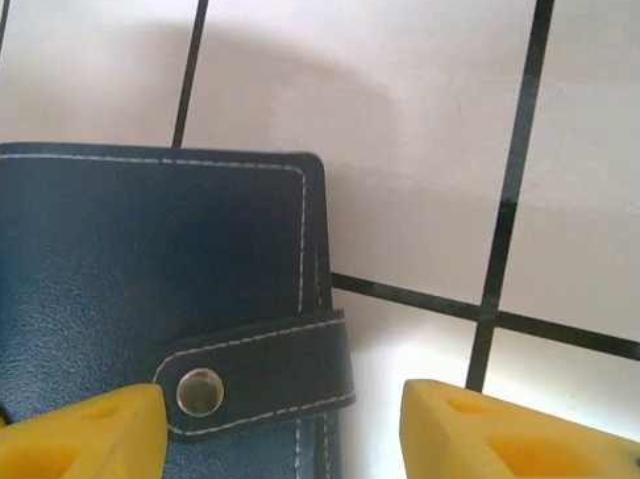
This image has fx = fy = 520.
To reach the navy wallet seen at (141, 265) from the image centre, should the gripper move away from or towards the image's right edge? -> away from
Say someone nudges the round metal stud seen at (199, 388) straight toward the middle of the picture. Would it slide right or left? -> right
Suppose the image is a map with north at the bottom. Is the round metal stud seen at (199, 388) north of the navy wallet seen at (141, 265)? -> yes
